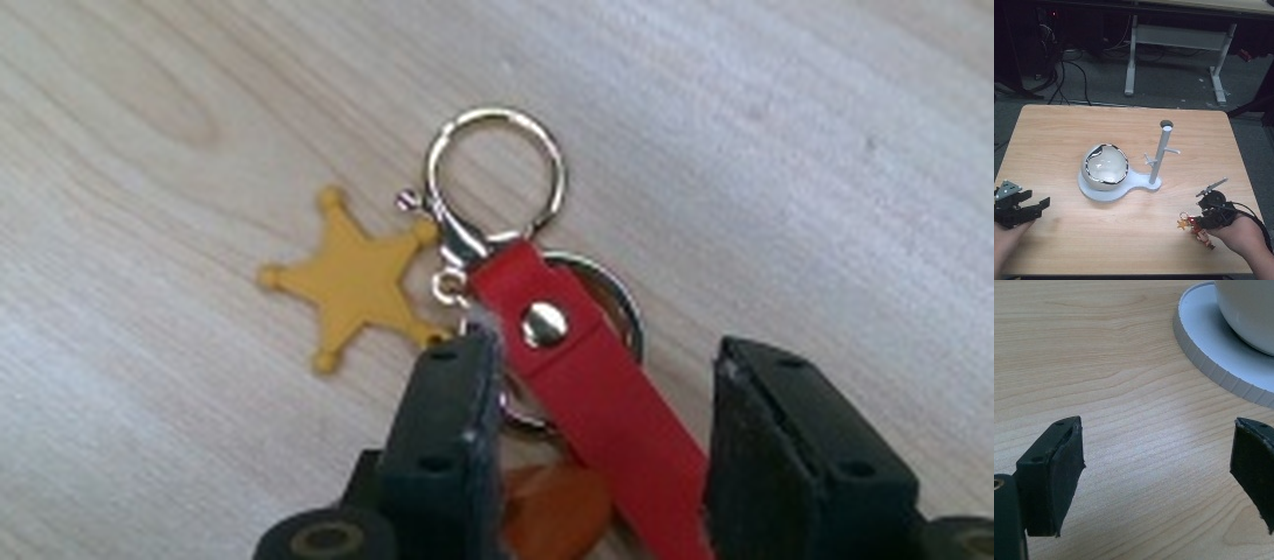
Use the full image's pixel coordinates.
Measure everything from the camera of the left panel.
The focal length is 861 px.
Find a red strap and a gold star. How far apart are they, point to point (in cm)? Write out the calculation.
Red strap: pixel (629, 440), depth: about 13.4 cm
Gold star: pixel (353, 277), depth: about 14.0 cm
Offset across the image: about 5.1 cm
Depth offset = 14.0 - 13.4 = 0.6 cm
Distance = sqrt(offset across the image^2 + depth offset^2) = sqrt(5.1^2 + 0.6^2) = 5.1 cm
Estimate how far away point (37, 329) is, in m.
0.140
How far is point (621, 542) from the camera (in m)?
0.143
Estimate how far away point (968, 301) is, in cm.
14.5
